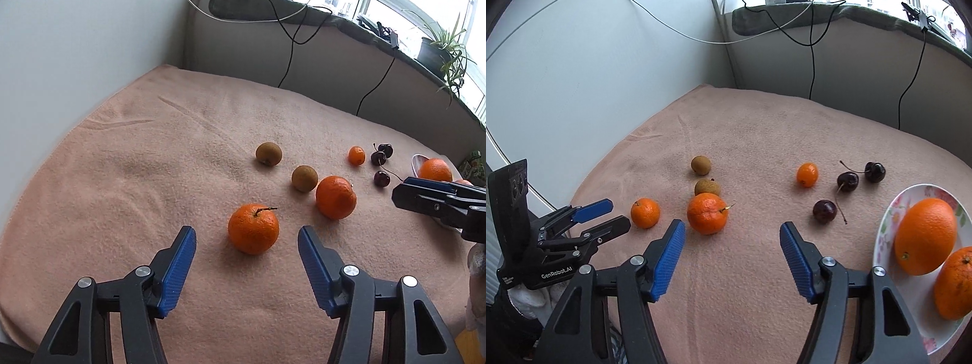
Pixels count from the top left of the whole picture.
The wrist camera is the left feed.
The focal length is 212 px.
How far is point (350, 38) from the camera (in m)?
0.399
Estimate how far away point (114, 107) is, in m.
0.239
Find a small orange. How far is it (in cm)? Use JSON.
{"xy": [254, 228], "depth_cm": 14.0}
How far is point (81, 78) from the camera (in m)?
0.174
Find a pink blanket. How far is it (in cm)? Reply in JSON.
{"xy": [121, 187], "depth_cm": 16.4}
